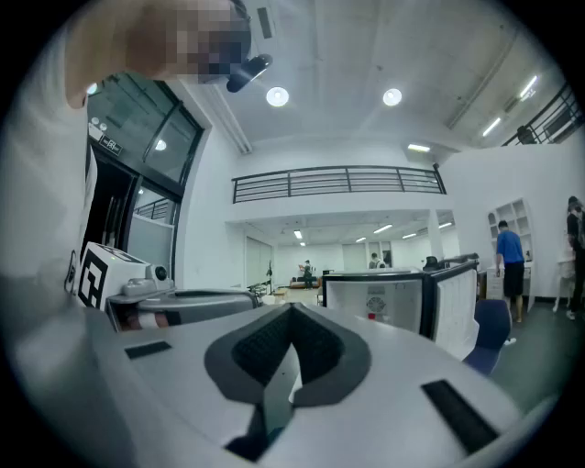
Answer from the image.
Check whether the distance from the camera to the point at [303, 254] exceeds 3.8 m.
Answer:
yep
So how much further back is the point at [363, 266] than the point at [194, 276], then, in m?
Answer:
around 4.65 m
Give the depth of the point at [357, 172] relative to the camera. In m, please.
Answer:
around 3.30 m
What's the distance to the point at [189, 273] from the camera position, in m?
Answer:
around 2.10 m
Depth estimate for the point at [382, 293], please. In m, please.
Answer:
around 0.59 m
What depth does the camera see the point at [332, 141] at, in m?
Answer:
around 3.68 m
